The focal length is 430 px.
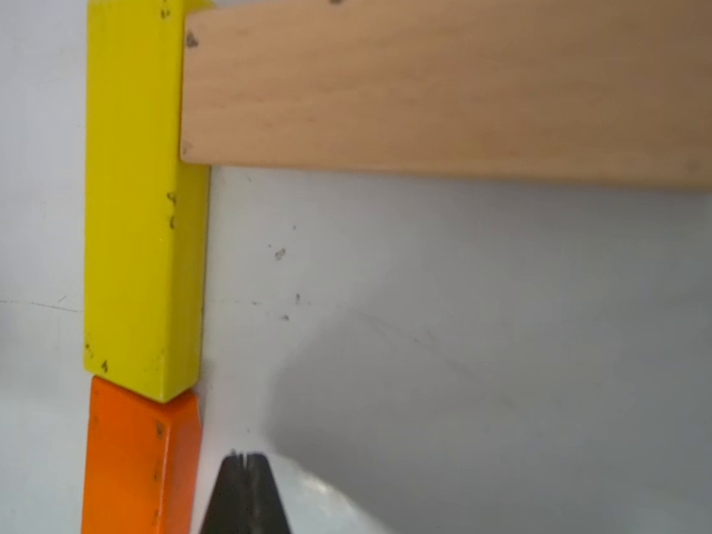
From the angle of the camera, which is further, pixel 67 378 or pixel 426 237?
pixel 67 378

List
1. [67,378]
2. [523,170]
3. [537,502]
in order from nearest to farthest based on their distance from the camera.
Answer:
1. [523,170]
2. [537,502]
3. [67,378]

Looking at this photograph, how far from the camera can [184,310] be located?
0.306 ft

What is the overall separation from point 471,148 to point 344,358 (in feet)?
0.157

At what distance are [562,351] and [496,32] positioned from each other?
51 millimetres

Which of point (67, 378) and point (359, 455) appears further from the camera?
point (67, 378)

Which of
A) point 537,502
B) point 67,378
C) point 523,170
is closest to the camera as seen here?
point 523,170

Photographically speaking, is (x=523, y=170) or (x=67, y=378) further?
(x=67, y=378)

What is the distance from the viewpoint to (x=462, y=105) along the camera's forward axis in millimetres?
71

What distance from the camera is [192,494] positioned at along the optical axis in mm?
108

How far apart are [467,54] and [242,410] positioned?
0.279 ft

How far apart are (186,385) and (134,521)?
0.118 ft

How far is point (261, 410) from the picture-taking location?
103mm

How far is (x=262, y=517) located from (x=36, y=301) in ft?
0.343

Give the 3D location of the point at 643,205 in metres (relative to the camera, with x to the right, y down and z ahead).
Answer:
(0.043, -0.009, 0.081)

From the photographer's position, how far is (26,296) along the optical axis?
123 mm

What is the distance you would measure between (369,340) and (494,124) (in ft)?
0.149

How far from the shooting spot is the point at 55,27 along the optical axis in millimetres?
105

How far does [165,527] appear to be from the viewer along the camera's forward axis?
0.327 feet

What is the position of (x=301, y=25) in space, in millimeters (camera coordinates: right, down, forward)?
(-10, -41, 75)

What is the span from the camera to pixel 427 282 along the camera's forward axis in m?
0.091

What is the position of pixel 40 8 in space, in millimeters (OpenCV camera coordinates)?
(-94, -73, 106)

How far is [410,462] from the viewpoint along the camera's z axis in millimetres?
96
